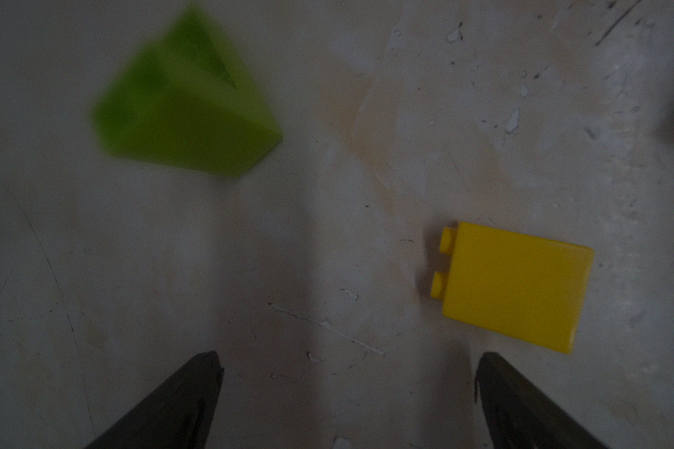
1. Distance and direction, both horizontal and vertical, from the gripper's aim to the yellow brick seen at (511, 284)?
Just 54 mm to the right and 28 mm up.
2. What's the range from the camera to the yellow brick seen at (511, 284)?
Roughly 90 mm from the viewpoint.
